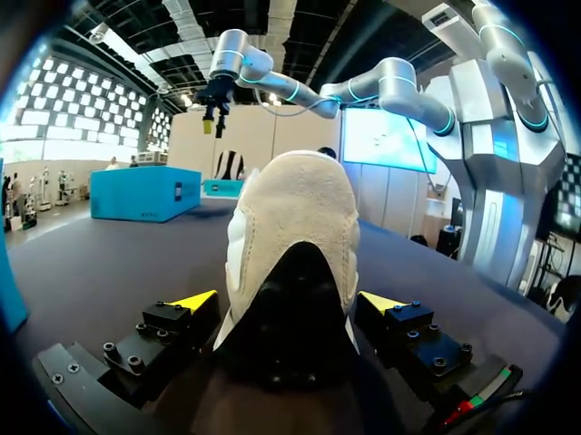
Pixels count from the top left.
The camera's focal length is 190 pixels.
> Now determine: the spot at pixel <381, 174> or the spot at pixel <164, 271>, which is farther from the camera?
the spot at pixel <381, 174>
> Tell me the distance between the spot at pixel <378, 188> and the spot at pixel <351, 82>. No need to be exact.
about 2.1 metres
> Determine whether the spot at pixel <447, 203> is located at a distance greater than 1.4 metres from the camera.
yes
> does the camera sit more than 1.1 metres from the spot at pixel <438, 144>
no
